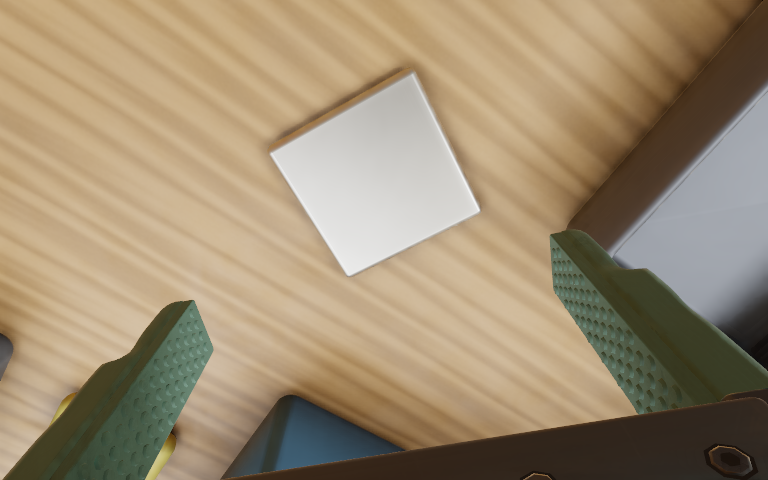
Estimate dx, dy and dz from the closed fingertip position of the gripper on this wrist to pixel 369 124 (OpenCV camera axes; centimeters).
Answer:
(-0.4, -7.8, 10.0)

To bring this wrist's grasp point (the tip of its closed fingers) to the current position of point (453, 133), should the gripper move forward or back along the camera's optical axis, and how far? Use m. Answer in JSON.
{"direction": "forward", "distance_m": 0.110}

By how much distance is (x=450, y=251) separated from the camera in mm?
289

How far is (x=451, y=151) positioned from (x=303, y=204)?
86 millimetres

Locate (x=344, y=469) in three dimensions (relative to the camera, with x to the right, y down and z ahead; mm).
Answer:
(-5, 30, 62)

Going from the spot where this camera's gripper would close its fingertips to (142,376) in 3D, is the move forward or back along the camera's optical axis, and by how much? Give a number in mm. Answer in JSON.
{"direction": "back", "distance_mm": 33}

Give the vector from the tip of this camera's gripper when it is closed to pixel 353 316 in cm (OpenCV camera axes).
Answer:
(-1.6, 3.2, 15.4)

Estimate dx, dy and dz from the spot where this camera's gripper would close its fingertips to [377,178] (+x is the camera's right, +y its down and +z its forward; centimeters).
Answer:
(0.0, -5.1, 11.1)

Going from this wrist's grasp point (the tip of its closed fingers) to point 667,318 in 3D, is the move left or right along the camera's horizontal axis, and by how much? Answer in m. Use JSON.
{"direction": "right", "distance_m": 0.060}

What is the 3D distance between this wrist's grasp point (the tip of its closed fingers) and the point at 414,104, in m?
0.131

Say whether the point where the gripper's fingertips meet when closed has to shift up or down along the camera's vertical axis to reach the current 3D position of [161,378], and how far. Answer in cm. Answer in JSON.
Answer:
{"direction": "down", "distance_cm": 1.9}

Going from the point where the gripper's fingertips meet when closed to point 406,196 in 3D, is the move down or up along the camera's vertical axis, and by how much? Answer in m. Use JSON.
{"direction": "up", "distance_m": 0.041}

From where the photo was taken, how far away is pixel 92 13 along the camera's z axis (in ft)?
0.777

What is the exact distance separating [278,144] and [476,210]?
0.375ft

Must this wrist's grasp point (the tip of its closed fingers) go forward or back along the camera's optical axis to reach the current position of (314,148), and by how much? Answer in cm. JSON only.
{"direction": "forward", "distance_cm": 10.4}

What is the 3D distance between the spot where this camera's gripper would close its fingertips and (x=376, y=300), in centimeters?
15.1

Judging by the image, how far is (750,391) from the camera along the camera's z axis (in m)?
0.074

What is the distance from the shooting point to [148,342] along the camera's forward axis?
5.14 inches

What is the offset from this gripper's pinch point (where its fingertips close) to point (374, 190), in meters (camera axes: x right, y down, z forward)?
(-0.002, -0.044, 0.114)

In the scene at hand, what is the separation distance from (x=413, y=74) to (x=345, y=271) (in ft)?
0.383
